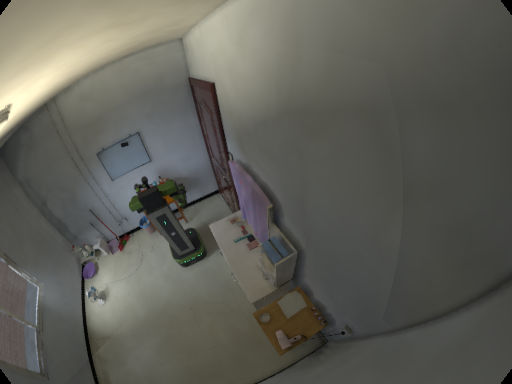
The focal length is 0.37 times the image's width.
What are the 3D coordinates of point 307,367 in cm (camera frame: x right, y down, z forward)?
(41.5, 141.4, 99.6)

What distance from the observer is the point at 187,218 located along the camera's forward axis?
311.9cm

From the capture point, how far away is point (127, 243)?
9.140ft

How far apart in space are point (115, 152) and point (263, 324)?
2705mm

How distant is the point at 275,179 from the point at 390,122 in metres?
0.807

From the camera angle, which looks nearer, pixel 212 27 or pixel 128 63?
pixel 212 27

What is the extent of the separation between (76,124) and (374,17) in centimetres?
293.8

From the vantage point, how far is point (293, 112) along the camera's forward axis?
701 millimetres

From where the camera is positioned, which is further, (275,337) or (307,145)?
(275,337)

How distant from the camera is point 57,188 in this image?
170.2 centimetres

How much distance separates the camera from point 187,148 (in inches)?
104.99

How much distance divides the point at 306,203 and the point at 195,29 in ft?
5.713

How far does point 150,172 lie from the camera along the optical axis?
8.370ft

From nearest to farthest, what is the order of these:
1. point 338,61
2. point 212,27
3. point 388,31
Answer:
point 388,31, point 338,61, point 212,27

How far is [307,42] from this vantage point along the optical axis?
0.450 meters

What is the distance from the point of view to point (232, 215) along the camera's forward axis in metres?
2.114

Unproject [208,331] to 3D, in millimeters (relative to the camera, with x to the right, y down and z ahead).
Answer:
(-575, 1688, 1779)

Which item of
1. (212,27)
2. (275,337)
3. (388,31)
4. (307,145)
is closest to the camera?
(388,31)

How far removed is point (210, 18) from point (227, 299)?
9.284ft

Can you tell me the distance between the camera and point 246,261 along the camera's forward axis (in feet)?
5.544

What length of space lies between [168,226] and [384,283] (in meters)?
2.008

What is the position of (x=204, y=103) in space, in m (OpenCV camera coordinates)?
(-0.568, -0.976, 1.856)

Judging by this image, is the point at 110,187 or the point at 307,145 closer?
the point at 307,145
